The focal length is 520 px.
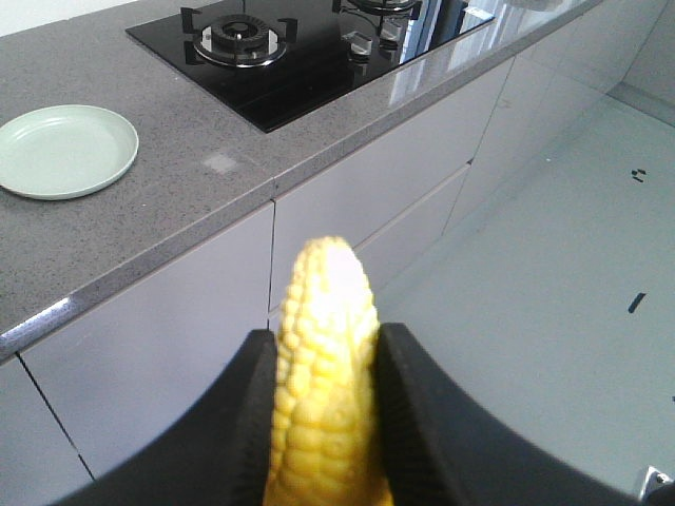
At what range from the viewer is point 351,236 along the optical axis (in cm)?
111.0

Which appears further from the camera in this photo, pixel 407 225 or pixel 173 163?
pixel 407 225

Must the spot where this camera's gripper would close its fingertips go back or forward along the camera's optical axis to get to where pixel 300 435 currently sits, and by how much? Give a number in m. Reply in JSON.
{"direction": "back", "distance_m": 0.034}

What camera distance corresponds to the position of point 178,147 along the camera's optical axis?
78.3 centimetres

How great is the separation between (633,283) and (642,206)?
43.5cm

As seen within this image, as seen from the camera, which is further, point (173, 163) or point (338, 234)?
point (338, 234)

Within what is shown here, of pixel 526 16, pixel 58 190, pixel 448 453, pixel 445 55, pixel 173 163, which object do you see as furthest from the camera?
pixel 526 16

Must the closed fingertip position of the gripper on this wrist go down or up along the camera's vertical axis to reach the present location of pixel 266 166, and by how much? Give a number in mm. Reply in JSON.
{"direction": "up", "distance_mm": 127}

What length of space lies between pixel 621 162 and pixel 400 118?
171.2cm

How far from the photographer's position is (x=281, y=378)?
99 millimetres

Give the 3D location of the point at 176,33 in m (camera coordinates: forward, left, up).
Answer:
(1.005, 0.289, 0.380)

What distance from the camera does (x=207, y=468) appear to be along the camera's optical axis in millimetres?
66

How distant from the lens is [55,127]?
2.531 ft

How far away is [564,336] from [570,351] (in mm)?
51

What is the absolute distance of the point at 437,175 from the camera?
1300 millimetres

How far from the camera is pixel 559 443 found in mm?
1383

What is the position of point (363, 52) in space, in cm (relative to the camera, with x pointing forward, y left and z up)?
(99.5, -6.9, 34.1)

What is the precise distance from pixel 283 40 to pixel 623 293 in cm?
142.5

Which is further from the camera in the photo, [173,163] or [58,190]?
[173,163]

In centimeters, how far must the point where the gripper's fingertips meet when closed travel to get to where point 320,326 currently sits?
0.9

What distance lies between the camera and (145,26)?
100.7 cm

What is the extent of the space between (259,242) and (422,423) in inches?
30.29

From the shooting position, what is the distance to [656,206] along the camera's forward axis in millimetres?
2066

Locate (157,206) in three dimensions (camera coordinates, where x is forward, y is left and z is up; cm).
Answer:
(69.7, 22.6, 3.3)

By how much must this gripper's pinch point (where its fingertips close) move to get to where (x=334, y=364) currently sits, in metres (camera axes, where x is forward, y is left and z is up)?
(-0.006, -0.001, 0.001)

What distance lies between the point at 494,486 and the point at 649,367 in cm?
180.3

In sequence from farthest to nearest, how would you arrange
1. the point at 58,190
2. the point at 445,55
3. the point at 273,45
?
the point at 445,55 → the point at 273,45 → the point at 58,190
